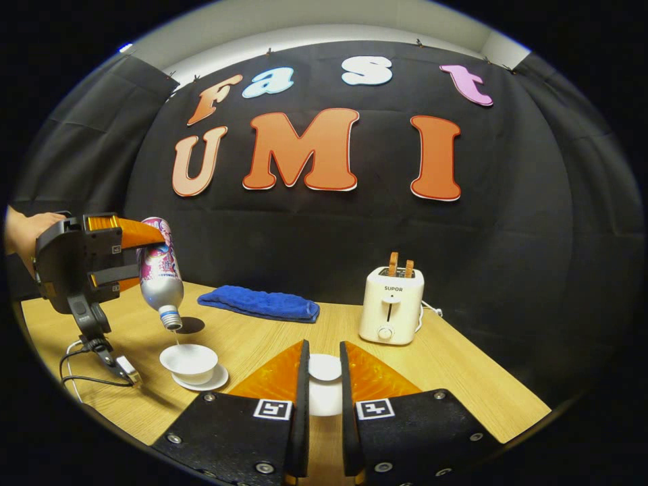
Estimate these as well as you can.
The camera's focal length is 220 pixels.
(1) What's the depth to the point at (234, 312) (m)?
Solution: It's roughly 0.531m from the lens.
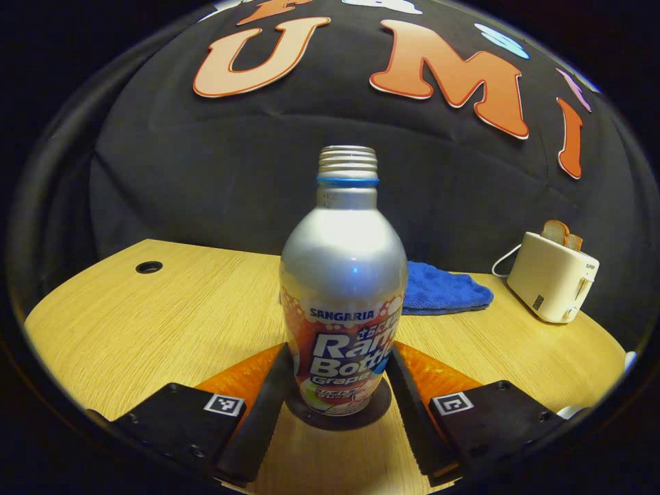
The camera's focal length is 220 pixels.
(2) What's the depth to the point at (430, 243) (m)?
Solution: It's roughly 0.398m from the lens.
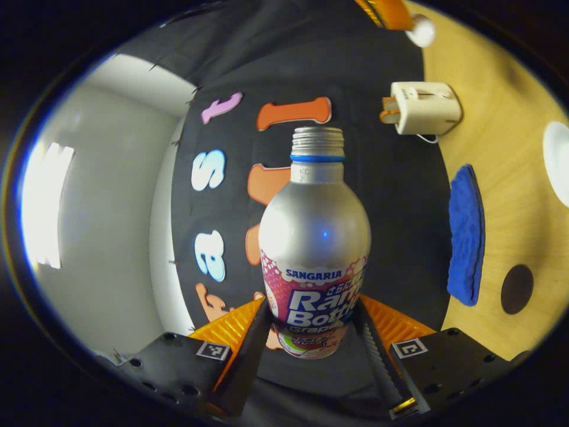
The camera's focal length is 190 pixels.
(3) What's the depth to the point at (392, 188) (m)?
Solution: It's roughly 0.445m from the lens.
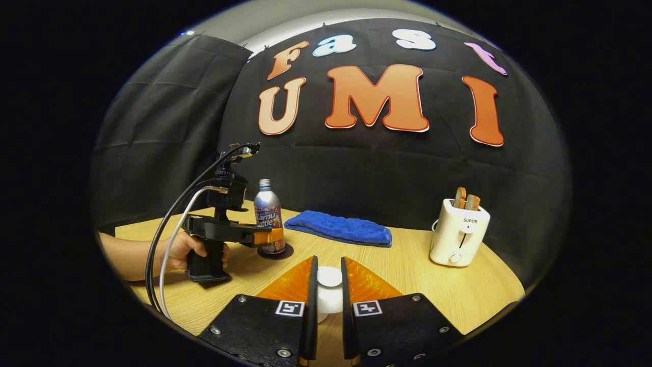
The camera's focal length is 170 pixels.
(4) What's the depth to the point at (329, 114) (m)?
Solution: It's roughly 0.556m from the lens.
